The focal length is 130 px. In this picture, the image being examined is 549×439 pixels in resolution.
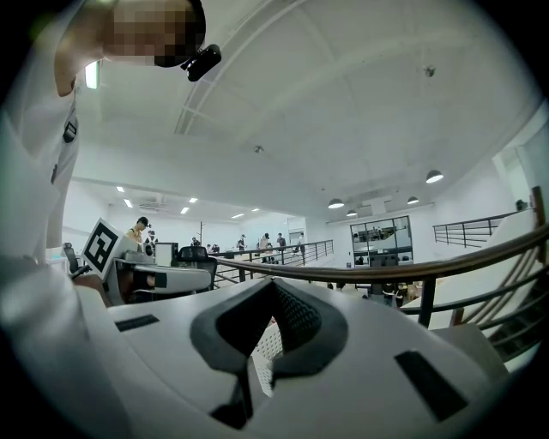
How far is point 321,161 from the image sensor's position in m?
3.460

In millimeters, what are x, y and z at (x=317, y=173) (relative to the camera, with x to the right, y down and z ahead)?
(1405, -1396, 4020)

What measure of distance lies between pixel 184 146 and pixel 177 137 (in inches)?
9.51

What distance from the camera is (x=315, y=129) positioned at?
2.441 metres

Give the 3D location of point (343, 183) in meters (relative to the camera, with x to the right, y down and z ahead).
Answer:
(2.593, -1.247, 4.478)

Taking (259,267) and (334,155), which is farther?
(334,155)

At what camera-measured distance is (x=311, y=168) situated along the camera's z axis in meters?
3.784

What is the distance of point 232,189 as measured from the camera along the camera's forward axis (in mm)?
2890

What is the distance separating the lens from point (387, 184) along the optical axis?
14.052ft

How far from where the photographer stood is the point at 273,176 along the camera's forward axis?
3732 mm

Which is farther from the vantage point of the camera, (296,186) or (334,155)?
(296,186)

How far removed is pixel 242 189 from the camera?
10.099 feet

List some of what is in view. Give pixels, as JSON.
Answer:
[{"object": "basket", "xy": [266, 345]}]

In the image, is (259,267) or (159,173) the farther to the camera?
(159,173)

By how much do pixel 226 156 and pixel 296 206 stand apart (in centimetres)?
280.9

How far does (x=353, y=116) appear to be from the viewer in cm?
200.6

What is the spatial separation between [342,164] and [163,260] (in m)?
4.741

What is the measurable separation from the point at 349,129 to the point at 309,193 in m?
2.899
